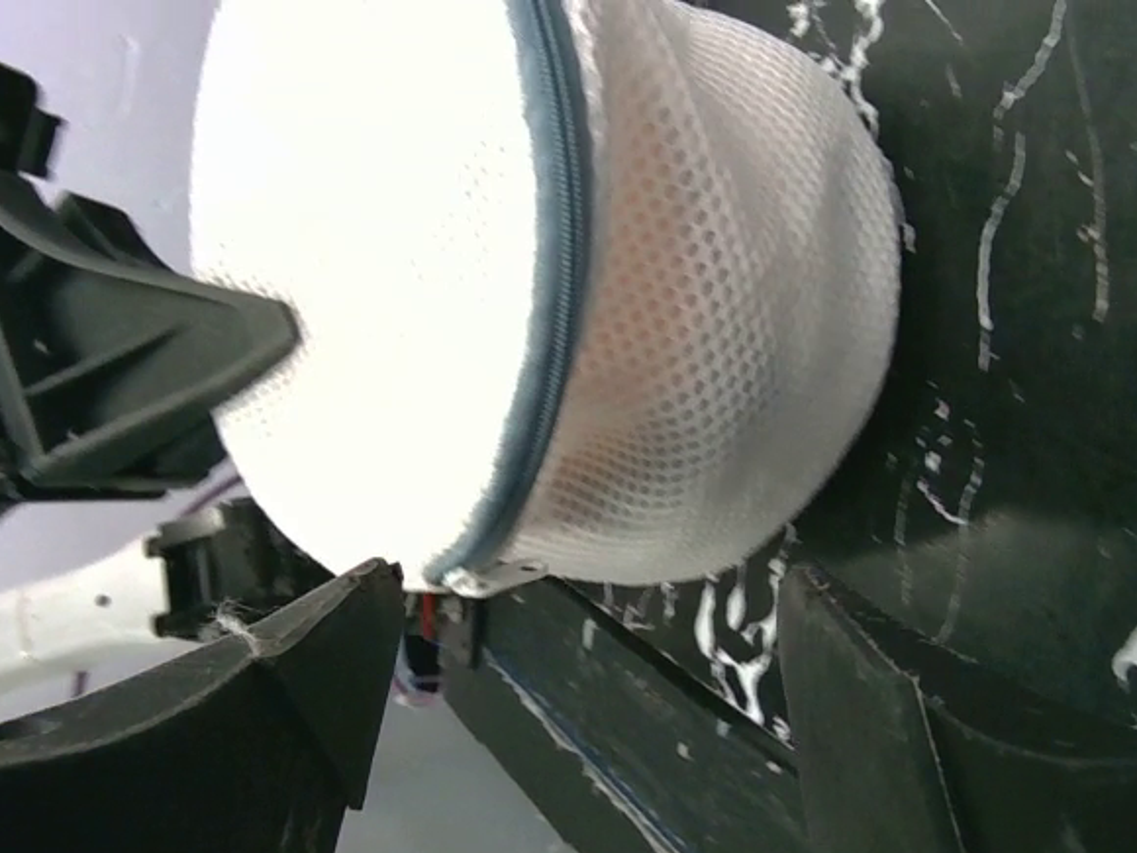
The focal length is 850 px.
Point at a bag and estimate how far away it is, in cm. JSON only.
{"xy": [555, 197], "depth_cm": 14.3}
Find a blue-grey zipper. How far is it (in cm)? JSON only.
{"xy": [555, 97], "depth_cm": 14.2}
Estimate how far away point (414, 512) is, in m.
0.186
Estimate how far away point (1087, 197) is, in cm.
18.3
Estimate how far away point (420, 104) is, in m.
0.167
